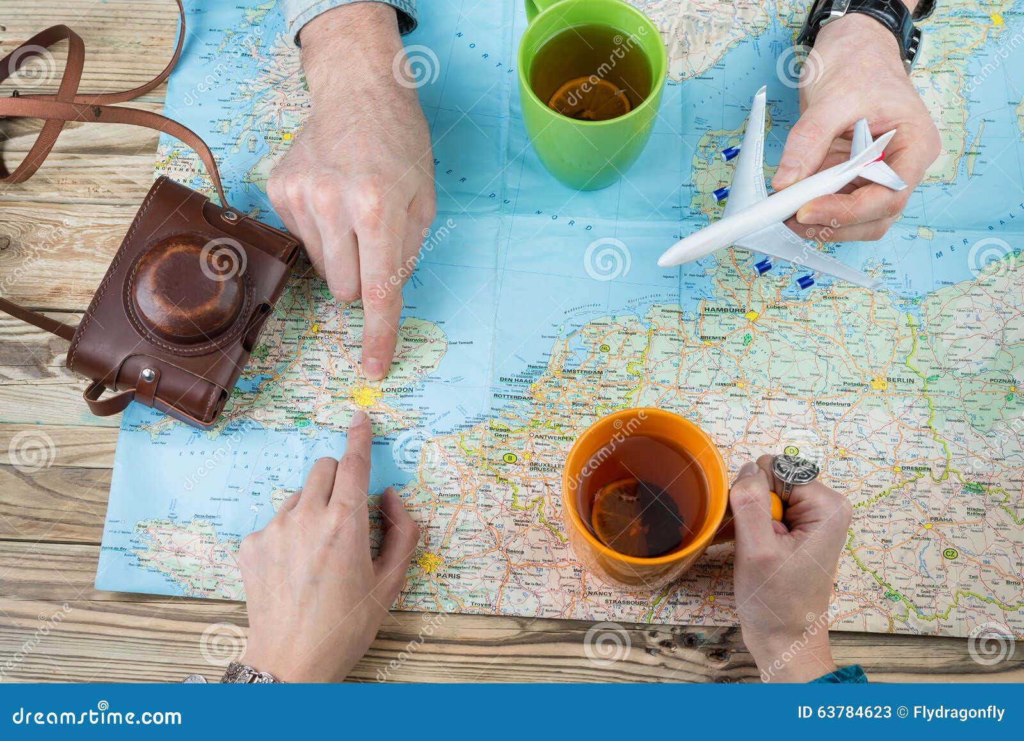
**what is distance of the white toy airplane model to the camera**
Maybe 49.0 cm.

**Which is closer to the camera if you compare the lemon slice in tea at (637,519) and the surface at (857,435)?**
The lemon slice in tea at (637,519) is in front.

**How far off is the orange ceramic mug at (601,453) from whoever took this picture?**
Somewhere near 44.7 cm.

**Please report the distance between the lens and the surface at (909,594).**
Roughly 51.3 cm from the viewpoint.

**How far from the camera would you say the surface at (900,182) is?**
I'd say 49.4 cm.

